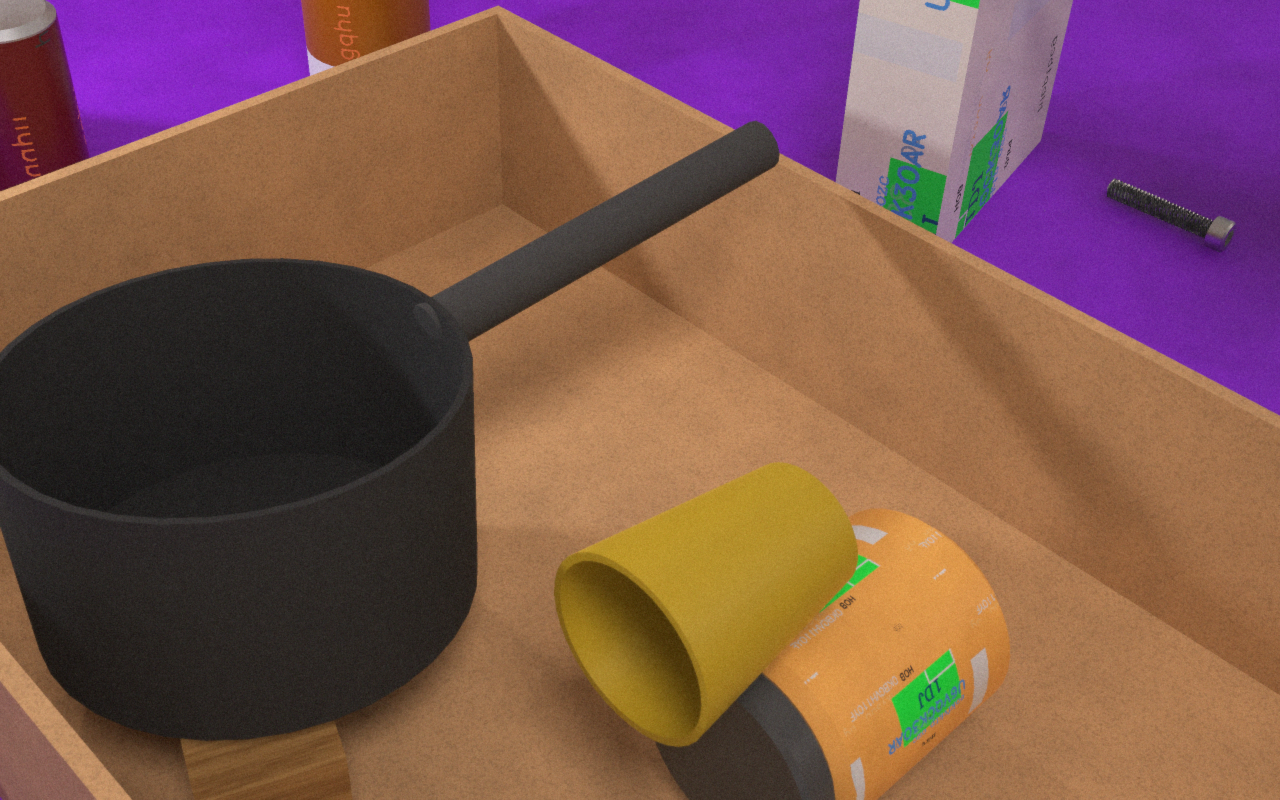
What's the range from the camera to the pot at (265, 431)? (in millimetres) Digits only.
640

Report the depth value at the cup at (713, 591). (in millimetres) Digits only.
455

In terms of depth, which comes first from the camera: the jar at (860, 678) or the bolt at (1175, 215)?
jar

